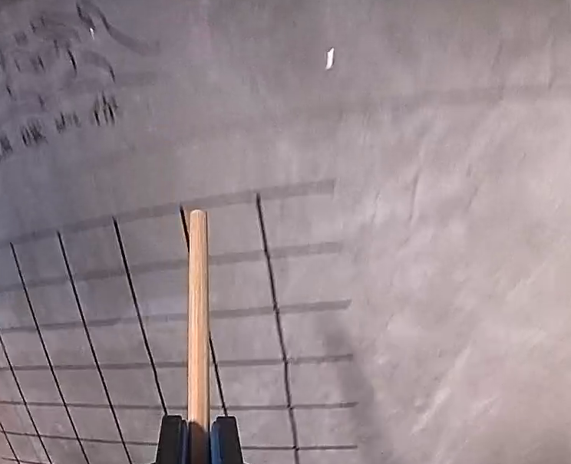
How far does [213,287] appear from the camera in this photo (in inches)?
9.89

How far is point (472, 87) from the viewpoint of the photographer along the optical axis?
0.207m

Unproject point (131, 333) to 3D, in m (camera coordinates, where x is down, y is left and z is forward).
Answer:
(0.060, 0.091, 0.266)

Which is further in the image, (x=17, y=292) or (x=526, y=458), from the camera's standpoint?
(x=17, y=292)

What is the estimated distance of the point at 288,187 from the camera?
0.233 metres

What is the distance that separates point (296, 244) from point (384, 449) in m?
0.134

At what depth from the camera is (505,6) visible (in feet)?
0.636

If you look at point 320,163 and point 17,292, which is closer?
point 320,163

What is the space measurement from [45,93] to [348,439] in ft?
0.882

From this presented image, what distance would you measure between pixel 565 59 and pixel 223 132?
0.179m

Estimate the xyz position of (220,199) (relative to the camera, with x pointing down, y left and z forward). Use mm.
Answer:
(-17, 33, 239)

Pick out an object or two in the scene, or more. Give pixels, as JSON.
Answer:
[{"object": "chopstick", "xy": [197, 325]}]

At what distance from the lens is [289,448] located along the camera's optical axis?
26.7cm

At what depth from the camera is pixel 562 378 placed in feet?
0.750

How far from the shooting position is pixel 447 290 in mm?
231

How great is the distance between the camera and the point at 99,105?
0.236m

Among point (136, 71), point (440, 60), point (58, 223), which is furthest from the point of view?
point (58, 223)

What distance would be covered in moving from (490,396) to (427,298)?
0.072 m
